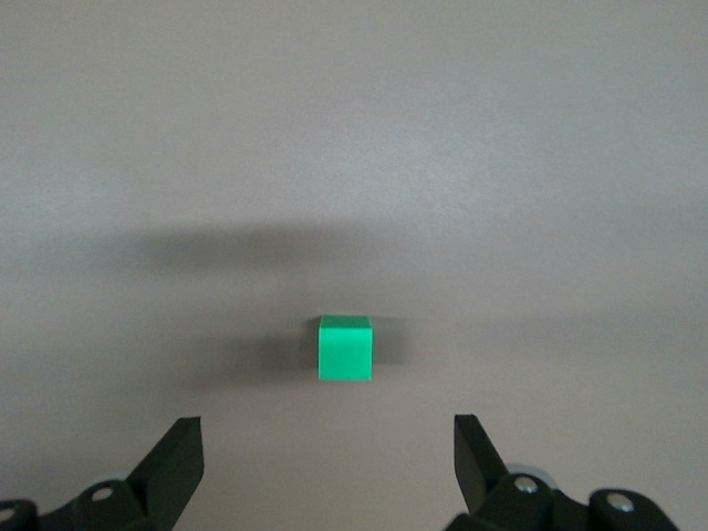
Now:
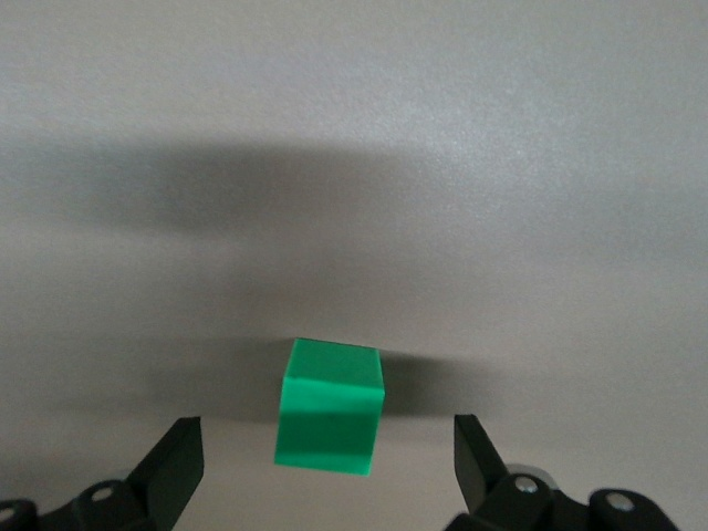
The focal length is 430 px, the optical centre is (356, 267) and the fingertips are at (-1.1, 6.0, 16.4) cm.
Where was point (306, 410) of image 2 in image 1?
[333, 343]
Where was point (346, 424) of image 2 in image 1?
[356, 350]
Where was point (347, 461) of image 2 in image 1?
[359, 372]
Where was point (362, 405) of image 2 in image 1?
[362, 339]
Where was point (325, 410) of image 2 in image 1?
[342, 342]
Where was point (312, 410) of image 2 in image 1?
[336, 343]
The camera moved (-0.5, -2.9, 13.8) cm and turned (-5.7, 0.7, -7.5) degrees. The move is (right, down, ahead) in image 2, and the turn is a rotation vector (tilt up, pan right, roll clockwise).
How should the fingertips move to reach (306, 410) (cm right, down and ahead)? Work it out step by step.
Same point in image 1: (333, 343)
Lens distortion: small
Without the rotation = (333, 343) rotated by (5.7, -0.7, 7.5) degrees = (321, 296)
Shift in y = 296 - 410 = -114 px
Pixels from centre = 296 - 267 = 29 px
Depth = (focal length * move down - pixels from centre * move ahead) / shift = (430 * (-2.9) - 29 * 13.8) / (-114) = (-1247 - 400.2) / (-114) = -1647.2 / (-114) = 14.4 cm
Right of the camera = (x - centre x) * depth / focal length = (306 - 356) * 14.4 / 430 = -1.7 cm
Down from the camera = (y - centre y) * depth / focal length = (410 - 267) * 14.4 / 430 = 4.8 cm
From the fingertips = (right, down, depth) - fingertips = (-1.7, 4.8, 14.4) - (-1.1, 6.0, 16.4) = (-0.6, -1.2, -2.0) cm
Between the fingers? maybe
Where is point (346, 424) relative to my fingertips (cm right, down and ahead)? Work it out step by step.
Same point in image 1: (356, 350)
Lens distortion: small
Without the rotation = (356, 350) rotated by (5.7, -0.7, 7.5) degrees = (343, 305)
Shift in y = 305 - 424 = -119 px
Pixels from centre = 305 - 267 = 38 px
Depth = (focal length * move down - pixels from centre * move ahead) / shift = (430 * (-2.9) - 38 * 13.8) / (-119) = (-1247 - 524.4) / (-119) = -1771.4 / (-119) = 14.9 cm
Right of the camera = (x - centre x) * depth / focal length = (346 - 356) * 14.9 / 430 = -0.3 cm
Down from the camera = (y - centre y) * depth / focal length = (424 - 267) * 14.9 / 430 = 5.4 cm
From the fingertips = (right, down, depth) - fingertips = (-0.3, 5.4, 14.9) - (-1.1, 6.0, 16.4) = (0.8, -0.6, -1.5) cm
Between the fingers? yes
